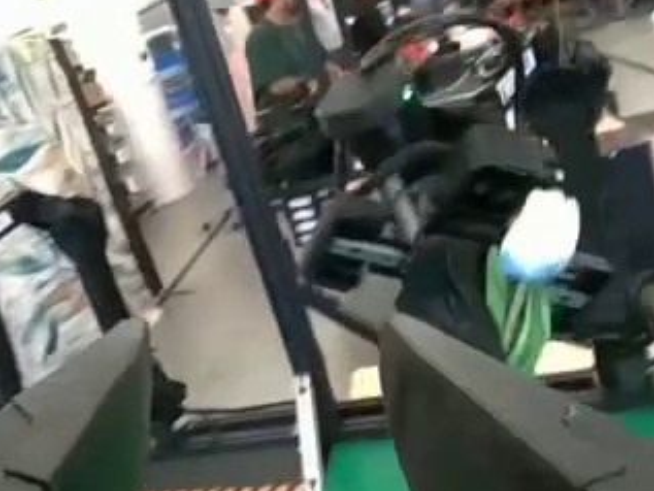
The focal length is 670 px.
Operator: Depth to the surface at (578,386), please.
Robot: Close to 35.4 in.
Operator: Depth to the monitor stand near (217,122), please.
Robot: Close to 31.6 in.
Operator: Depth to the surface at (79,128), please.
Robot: Close to 140.5 in.
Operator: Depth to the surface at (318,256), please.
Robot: Close to 17.0 in.
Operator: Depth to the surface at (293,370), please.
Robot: Close to 35.5 in.
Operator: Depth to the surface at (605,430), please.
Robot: Close to 3.0 in.
